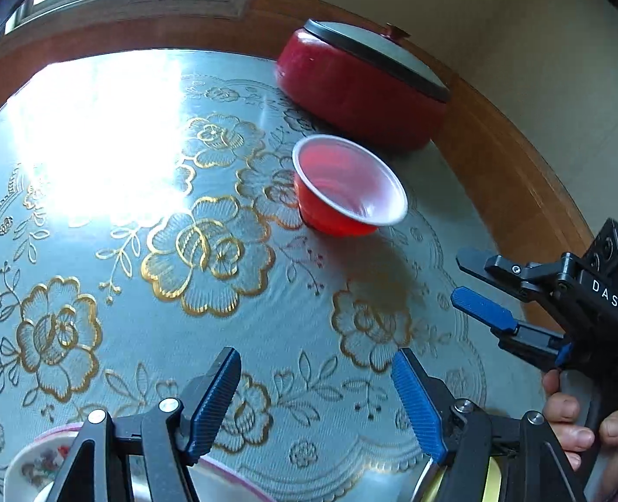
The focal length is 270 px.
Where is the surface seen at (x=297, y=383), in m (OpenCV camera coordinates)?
(-0.008, 0.095, 0.175)

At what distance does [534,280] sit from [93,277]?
292 mm

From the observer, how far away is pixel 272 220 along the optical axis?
0.247 metres

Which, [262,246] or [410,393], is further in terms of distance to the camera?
[262,246]

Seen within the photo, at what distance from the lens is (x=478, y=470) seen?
0.127 ft

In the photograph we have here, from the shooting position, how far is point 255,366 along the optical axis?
17.1cm

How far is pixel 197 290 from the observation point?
7.31 inches

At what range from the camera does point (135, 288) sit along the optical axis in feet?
0.545

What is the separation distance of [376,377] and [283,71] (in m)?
0.446

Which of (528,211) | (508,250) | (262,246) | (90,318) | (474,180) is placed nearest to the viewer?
(90,318)

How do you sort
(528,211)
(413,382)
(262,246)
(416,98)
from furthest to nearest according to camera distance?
(528,211) → (416,98) → (262,246) → (413,382)

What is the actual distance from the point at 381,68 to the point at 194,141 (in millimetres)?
269

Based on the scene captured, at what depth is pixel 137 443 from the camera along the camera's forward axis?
0.053m

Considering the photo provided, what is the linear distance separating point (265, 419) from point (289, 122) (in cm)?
36.7

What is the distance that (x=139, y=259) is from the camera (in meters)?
0.179

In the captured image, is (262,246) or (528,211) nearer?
(262,246)

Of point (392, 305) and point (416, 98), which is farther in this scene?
point (416, 98)

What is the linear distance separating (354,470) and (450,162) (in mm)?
1437

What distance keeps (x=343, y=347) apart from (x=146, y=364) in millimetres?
150

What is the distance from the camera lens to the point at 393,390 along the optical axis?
0.645ft

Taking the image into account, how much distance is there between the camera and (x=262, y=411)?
0.507 feet

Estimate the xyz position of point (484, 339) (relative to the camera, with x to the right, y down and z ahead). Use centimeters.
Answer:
(22.6, 10.8, 27.4)

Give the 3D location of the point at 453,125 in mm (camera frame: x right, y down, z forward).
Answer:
(764, -697, 1167)
